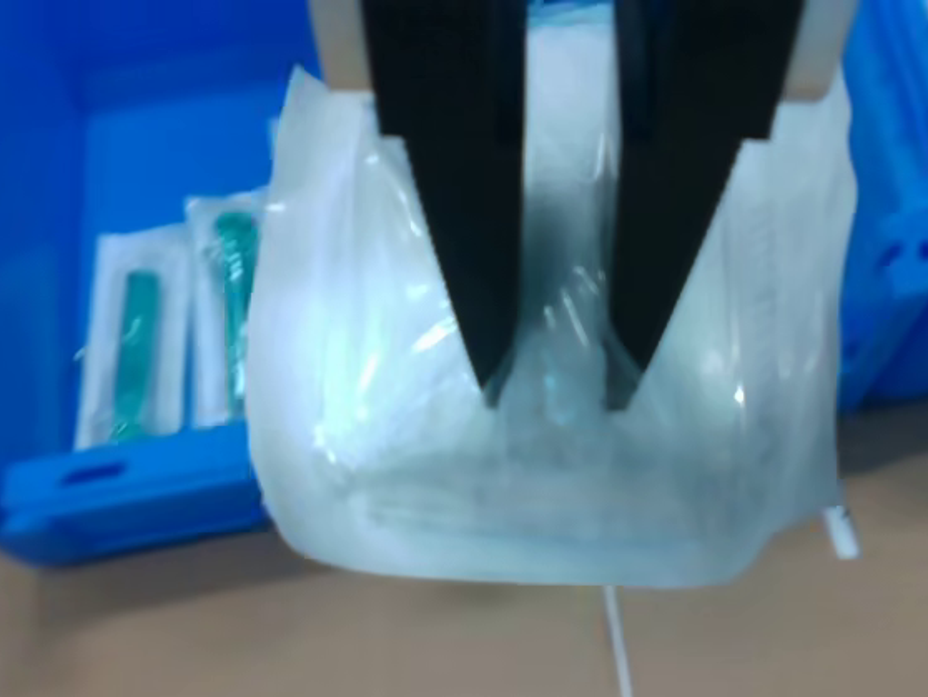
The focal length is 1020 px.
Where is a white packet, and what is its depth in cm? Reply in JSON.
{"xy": [138, 325], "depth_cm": 38.8}
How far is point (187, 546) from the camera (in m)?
0.368
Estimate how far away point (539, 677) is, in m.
0.332
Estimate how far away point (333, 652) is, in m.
0.343
